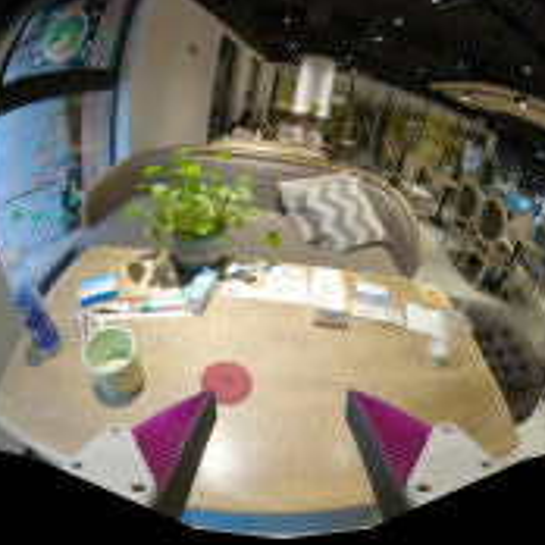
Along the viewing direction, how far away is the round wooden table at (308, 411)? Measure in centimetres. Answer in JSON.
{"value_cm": 41.7}
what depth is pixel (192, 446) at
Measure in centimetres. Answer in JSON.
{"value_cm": 9.4}
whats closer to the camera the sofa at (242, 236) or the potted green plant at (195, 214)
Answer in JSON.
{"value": "potted green plant"}
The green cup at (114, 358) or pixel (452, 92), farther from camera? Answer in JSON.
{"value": "pixel (452, 92)"}
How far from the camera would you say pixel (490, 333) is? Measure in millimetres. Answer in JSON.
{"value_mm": 854}
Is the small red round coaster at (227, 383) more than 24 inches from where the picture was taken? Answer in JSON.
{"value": false}
